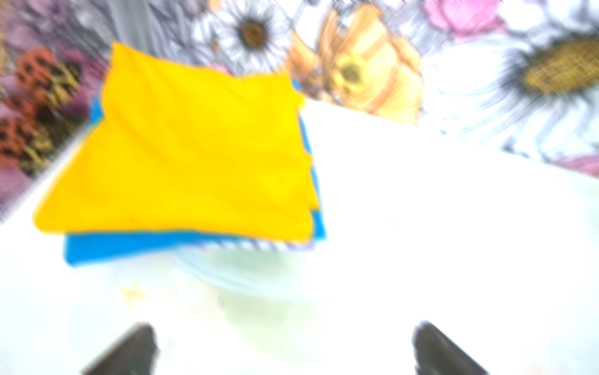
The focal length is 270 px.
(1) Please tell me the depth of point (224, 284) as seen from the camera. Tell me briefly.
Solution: Point (224, 284) is at a depth of 10.1in.
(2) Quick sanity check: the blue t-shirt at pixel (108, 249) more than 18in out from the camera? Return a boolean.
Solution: false
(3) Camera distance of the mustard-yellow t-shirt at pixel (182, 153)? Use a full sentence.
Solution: The mustard-yellow t-shirt at pixel (182, 153) is at a depth of 9.9in.
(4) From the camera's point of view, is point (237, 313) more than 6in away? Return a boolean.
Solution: true
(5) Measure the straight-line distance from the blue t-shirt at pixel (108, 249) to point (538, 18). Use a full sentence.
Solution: A straight line from the blue t-shirt at pixel (108, 249) to point (538, 18) would be 21.4in long.
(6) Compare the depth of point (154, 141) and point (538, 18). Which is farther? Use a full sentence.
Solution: Checking point (154, 141) against point (538, 18), the farther from the camera turns out to be point (538, 18).
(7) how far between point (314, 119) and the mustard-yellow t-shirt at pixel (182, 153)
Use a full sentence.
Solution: The segment joining point (314, 119) and the mustard-yellow t-shirt at pixel (182, 153) has a length of 8.9in.
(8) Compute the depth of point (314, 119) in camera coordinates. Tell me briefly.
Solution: Point (314, 119) lies at roughly 16.6in from the camera.
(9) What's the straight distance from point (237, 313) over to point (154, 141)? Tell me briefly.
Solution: A string stretched from point (237, 313) to point (154, 141) would measure 6.7in.
